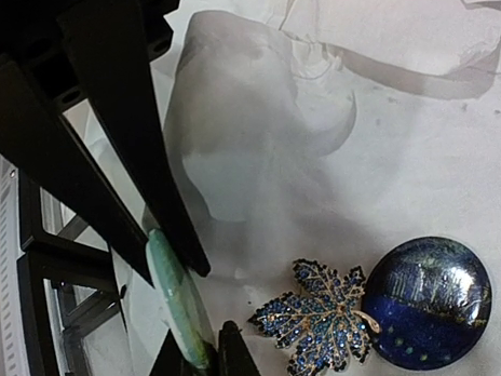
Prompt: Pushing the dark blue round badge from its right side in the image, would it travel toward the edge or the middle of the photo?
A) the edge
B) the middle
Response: B

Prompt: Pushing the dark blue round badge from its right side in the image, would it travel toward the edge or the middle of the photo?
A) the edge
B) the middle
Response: B

